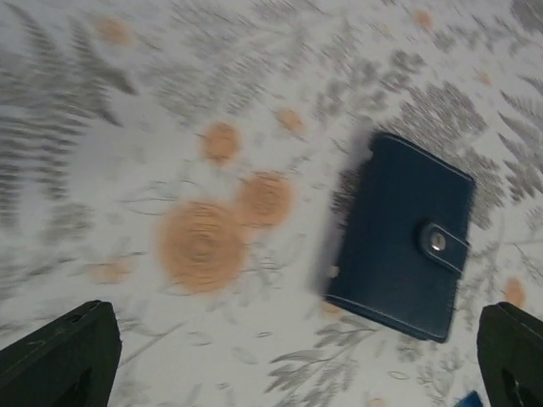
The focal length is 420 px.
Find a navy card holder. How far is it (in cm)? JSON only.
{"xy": [405, 247], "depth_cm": 23.3}
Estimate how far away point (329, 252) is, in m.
0.236
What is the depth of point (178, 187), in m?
0.212
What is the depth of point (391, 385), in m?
0.232
